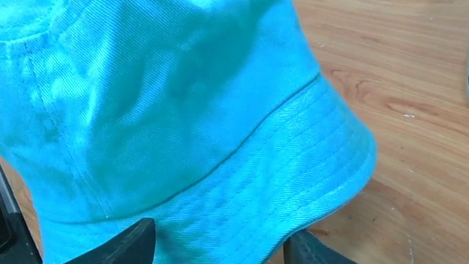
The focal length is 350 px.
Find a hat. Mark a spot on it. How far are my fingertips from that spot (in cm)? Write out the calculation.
Where the fingertips would meet: at (218, 228), depth ≈ 14.9 cm
Hat: at (162, 95), depth ≈ 14.2 cm
Ahead = object depth - fingertip depth = 14.2 - 14.9 = -0.7 cm
Right of the fingertips ≈ -2.2 cm
Down from the fingertips ≈ -5.5 cm
Straight-line distance = sqrt(ahead^2 + right^2 + down^2) = sqrt((-0.7)^2 + (-2.2)^2 + (-5.5)^2) = 6.0 cm
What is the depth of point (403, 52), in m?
0.38
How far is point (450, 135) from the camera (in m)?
0.30
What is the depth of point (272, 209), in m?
0.15
